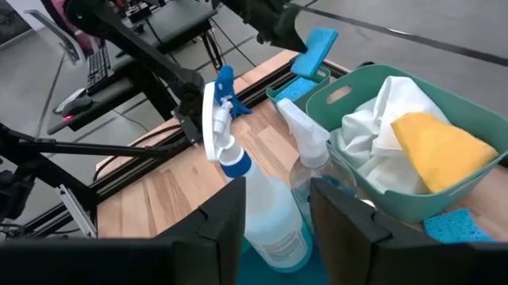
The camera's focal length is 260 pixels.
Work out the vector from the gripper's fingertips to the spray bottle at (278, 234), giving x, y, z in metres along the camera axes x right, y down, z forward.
[0.019, 0.095, 0.213]
